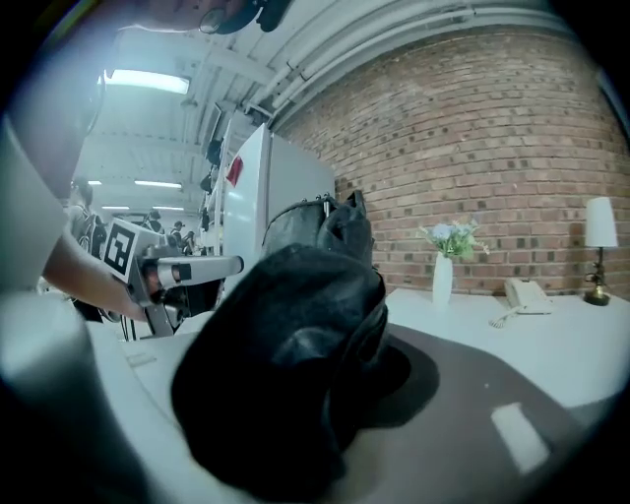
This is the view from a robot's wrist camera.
[request] So how far away from us is pixel (298, 145) in this picture? Report lengths in cm.
[reply] Depth: 133cm.
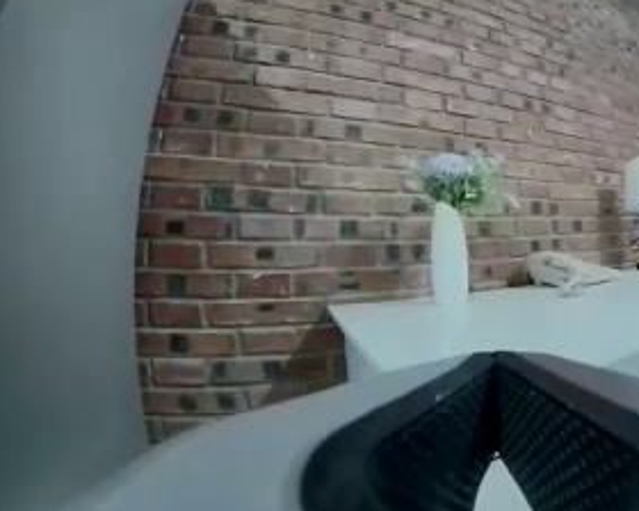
[request] So how far away from us is pixel (375, 160) in this picture? Report lengths in cm.
[reply] Depth: 82cm.
